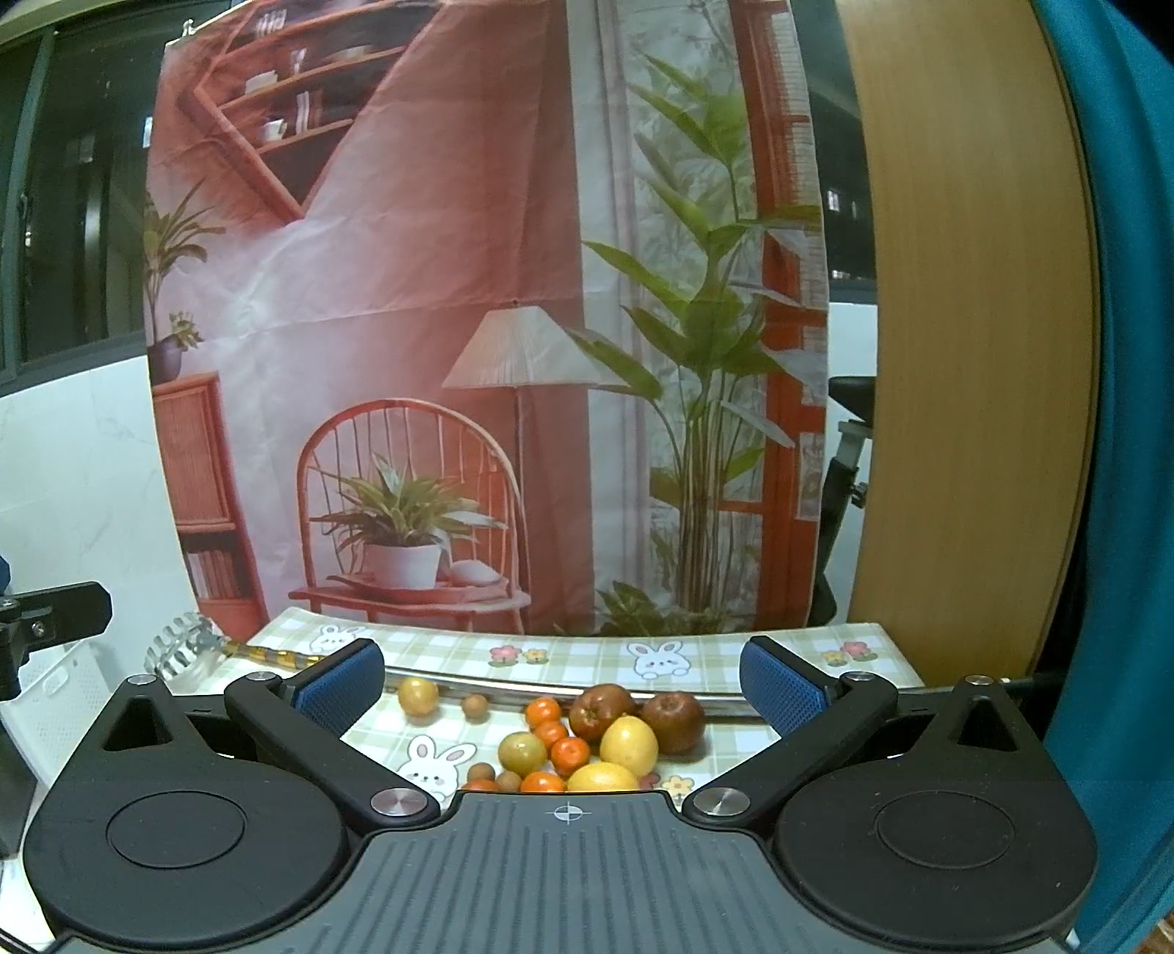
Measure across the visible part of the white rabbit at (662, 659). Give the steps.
Real span ≈ 6.6 cm
Endpoints: (635, 661), (685, 658)
Span in the image = √((685 − 635)² + (661 − 658)²) = 50 px
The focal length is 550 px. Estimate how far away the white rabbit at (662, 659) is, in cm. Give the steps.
Distance = focal length × real span / span in the image = 550 × 6.6 / 50 = 72.6 cm
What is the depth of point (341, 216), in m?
0.76
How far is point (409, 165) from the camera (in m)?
0.72
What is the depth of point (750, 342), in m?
0.79
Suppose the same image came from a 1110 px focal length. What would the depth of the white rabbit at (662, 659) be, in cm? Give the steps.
Distance = focal length × real span / span in the image = 1110 × 6.6 / 50 = 146.5 cm
